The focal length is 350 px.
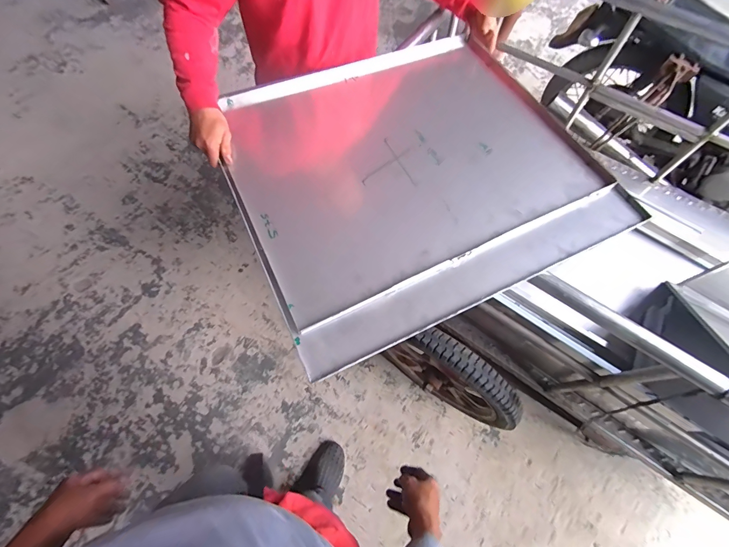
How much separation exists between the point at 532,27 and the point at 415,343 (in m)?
2.102

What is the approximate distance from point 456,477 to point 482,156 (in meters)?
1.078

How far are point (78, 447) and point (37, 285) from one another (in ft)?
2.248

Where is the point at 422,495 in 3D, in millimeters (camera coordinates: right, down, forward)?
(97, 373, 589)

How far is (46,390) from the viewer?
50.74 inches

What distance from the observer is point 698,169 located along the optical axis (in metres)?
1.315

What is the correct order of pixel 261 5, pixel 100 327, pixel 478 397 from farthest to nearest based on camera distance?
1. pixel 100 327
2. pixel 478 397
3. pixel 261 5

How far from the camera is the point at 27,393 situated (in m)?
1.274

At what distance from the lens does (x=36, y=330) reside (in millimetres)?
1359

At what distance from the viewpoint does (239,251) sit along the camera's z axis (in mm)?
1572

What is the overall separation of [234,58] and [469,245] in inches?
74.12

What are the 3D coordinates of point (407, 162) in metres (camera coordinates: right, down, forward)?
(0.094, -0.240, 0.758)

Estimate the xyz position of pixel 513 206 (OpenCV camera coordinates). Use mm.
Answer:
(318, -143, 750)

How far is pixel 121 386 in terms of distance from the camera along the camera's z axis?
1.320 m

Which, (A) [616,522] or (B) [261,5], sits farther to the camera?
(A) [616,522]

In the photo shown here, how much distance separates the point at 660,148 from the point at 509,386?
1.212m

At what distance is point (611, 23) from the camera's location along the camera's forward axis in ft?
3.828

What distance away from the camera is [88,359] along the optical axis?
1355 millimetres

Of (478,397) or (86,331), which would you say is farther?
(86,331)

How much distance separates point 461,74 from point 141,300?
4.722 feet

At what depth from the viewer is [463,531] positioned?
3.839ft

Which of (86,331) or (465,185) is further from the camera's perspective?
(86,331)

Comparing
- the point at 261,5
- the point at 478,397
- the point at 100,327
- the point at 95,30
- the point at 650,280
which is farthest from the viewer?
the point at 95,30
